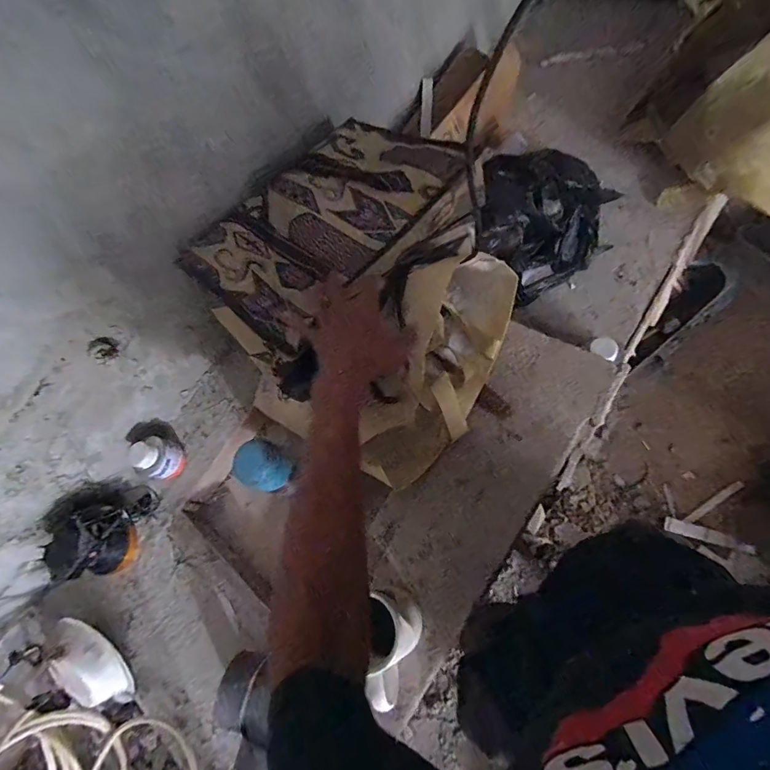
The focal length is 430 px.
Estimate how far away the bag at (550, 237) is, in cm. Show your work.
Edge pixels: (529, 150), (528, 304)
Physical span ~ 27.2 cm
Span in pixels = sqrt((529 - 528)**2 + (304 - 150)**2) = 154 px
Distance = focal length * physical span / span in pixels = 430 * 27.2 / 154 = 75.9 cm
